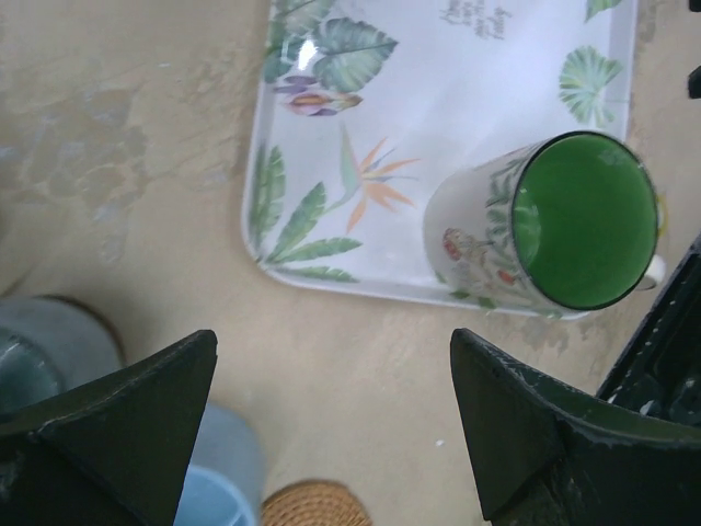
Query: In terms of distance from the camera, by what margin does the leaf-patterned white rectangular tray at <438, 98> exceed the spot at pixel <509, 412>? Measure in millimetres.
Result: 239mm
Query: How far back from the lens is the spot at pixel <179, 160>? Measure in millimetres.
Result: 288mm
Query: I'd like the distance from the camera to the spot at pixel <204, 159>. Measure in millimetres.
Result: 292mm
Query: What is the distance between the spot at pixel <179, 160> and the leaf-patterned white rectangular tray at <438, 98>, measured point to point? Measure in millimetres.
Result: 200mm
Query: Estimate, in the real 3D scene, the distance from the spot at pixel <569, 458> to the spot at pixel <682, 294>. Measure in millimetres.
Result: 431mm
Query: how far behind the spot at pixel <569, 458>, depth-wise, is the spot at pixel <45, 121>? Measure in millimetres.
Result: 199mm
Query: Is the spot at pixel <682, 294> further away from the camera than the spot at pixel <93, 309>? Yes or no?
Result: yes
